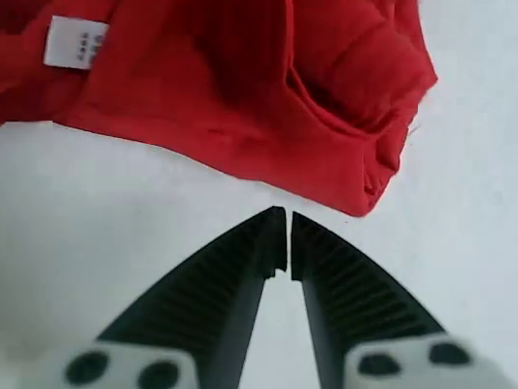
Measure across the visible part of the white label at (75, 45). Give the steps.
Physical span ≈ 1.8 cm
Edges: (72, 68), (79, 18)
Span in the image = √((79 - 72)² + (68 - 18)²) = 50 px
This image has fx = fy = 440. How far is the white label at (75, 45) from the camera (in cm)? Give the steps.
Distance from the camera = focal length × physical span / span in the image = 440 × 1.8 / 50 = 15.8 cm
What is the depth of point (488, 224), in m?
0.205
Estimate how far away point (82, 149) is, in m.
0.188
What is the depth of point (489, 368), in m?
0.073
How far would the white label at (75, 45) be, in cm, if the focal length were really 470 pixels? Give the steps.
Distance from the camera = focal length × physical span / span in the image = 470 × 1.8 / 50 = 16.9 cm
